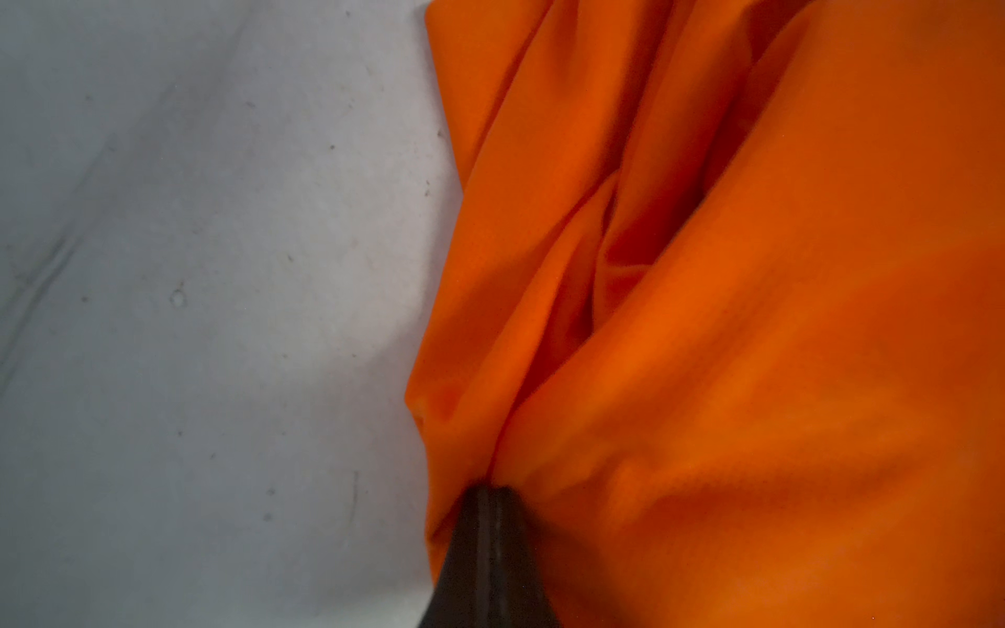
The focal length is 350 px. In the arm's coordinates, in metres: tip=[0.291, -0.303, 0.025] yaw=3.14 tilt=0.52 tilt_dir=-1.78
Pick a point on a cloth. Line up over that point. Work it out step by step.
Cloth: pixel (801, 321)
Going straight down, the gripper lands at: (492, 498)
Offset right in the image ≈ 0.050 m
Offset up in the image ≈ 0.047 m
Image right, in the arm's axes = (cos(yaw), sin(yaw)) = (cos(3.14), sin(3.14)) = (-1.000, 0.002)
Image up, in the arm's axes = (-sin(yaw), cos(yaw)) = (-0.002, -1.000)
Move = offset right × image right + offset up × image up = 0.050 × (-1.000, 0.002) + 0.047 × (-0.002, -1.000) = (-0.050, -0.047) m
Target = tip + move = (0.291, -0.303) + (-0.050, -0.047) = (0.241, -0.350) m
Distance to move = √((-0.050)² + (-0.047)²) = 0.069 m
Already lined up (within 0.02 m)? 0.069 ≥ 0.02, so no
